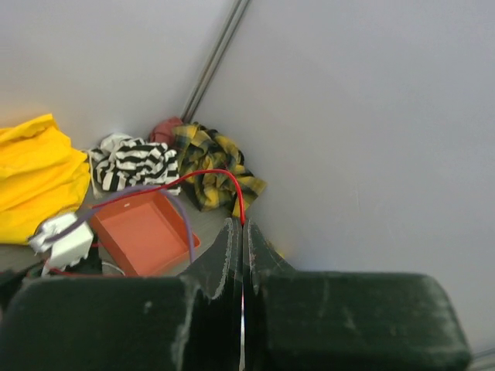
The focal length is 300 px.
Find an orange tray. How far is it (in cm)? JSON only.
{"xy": [140, 228], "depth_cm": 77.7}
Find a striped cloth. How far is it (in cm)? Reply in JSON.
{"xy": [128, 161], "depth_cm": 79.9}
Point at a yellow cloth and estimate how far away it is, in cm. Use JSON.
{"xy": [43, 173], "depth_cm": 64.7}
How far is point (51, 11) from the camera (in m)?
0.524
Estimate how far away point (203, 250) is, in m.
0.833
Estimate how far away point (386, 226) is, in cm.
74.2
